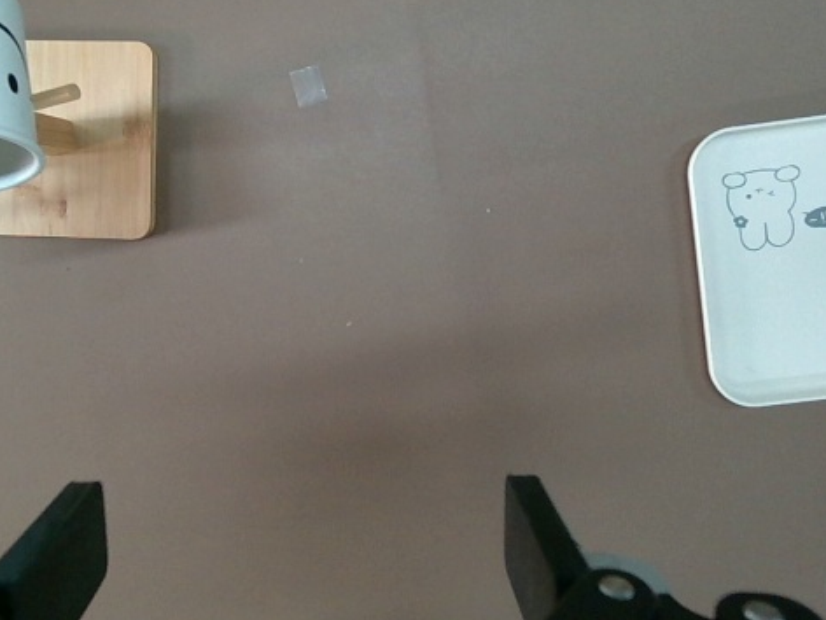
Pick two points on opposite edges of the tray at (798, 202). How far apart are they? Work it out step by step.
Real size: about 22.0 cm
Edges: (794, 120), (824, 398)
Apparent size = sqrt((824 - 794)^2 + (398 - 120)^2) = 280 px
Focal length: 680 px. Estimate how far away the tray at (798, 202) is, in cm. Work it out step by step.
Distance from the camera = focal length * real size / apparent size = 680 * 22.0 / 280 = 53.4 cm
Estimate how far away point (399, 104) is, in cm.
54.1
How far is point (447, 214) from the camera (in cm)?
54.3
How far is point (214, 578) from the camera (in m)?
0.568
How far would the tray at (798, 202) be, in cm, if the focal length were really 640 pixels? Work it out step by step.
Distance from the camera = focal length * real size / apparent size = 640 * 22.0 / 280 = 50.3 cm
